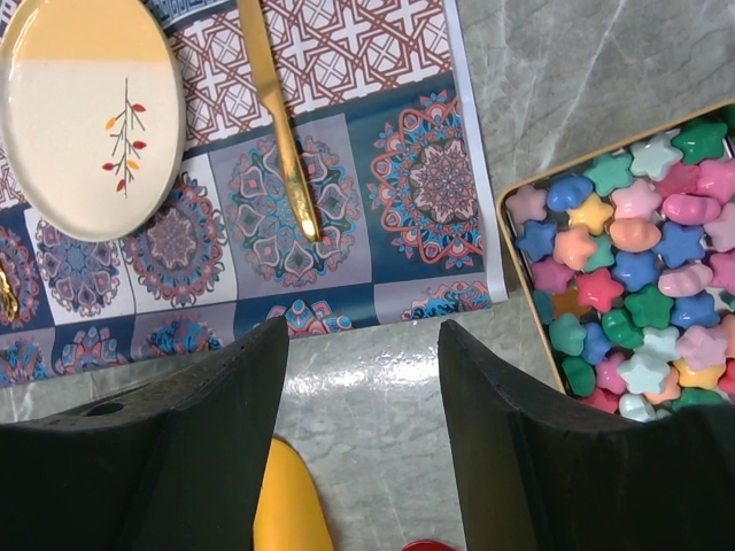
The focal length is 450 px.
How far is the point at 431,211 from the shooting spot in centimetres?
28.7

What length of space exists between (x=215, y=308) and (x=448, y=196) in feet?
0.66

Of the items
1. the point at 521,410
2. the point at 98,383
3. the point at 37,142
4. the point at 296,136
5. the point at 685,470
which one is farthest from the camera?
the point at 98,383

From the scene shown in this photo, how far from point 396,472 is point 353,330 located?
4.36 inches

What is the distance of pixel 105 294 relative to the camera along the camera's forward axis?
1.335 feet

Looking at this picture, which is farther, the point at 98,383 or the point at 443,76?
the point at 98,383

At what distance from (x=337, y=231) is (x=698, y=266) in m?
0.21

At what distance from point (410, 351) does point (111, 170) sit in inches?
11.16

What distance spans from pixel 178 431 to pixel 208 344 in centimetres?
29.9

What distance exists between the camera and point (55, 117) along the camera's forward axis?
383 millimetres

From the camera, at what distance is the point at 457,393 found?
109mm

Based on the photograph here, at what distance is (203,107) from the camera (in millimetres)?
334

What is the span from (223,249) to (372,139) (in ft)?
0.48

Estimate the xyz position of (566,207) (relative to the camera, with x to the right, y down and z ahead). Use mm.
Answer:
(103, -36, 243)

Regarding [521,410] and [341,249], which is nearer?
[521,410]

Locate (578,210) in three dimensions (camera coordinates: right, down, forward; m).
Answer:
(0.109, -0.034, 0.243)

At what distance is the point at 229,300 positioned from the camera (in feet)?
1.16

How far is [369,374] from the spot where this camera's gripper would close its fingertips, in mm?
184

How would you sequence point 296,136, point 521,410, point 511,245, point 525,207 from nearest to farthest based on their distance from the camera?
point 521,410 < point 511,245 < point 525,207 < point 296,136

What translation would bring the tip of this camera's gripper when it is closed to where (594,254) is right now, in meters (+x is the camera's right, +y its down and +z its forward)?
(0.123, -0.029, 0.092)

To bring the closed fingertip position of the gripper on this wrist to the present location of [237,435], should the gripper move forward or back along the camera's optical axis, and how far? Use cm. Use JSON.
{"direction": "back", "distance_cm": 5.0}

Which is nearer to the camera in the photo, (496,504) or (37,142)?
(496,504)

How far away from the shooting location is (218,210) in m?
0.34

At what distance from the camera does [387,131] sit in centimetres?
28.8

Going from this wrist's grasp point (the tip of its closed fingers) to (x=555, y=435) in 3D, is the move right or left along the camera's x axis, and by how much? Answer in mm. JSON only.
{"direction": "right", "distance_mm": 25}

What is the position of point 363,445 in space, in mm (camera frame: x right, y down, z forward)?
(-9, 129, 337)

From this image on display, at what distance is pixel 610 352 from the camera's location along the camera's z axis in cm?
25.3
